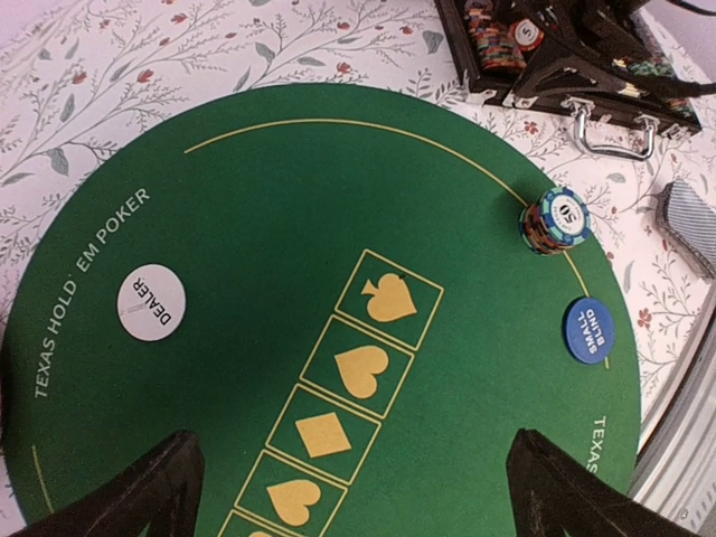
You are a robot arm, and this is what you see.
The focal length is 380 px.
The camera depth at pixel (x=393, y=330) is 223 millimeters.
The camera is separated from pixel (x=67, y=75) by 249 millimeters.
The range from the camera to pixel (x=95, y=354) is 199 millimeters.
The estimated depth of pixel (x=488, y=119) from the camera is 274 millimeters.
In camera coordinates, pixel (x=317, y=27) has a depth of 282 millimeters.
The z-distance from the camera to pixel (x=495, y=38) is 250 millimeters.
The segment joining pixel (x=95, y=354) and pixel (x=317, y=27) has a length of 302 millimeters.
Pixel (x=321, y=168) has a depth from the camera of 244 millimeters.
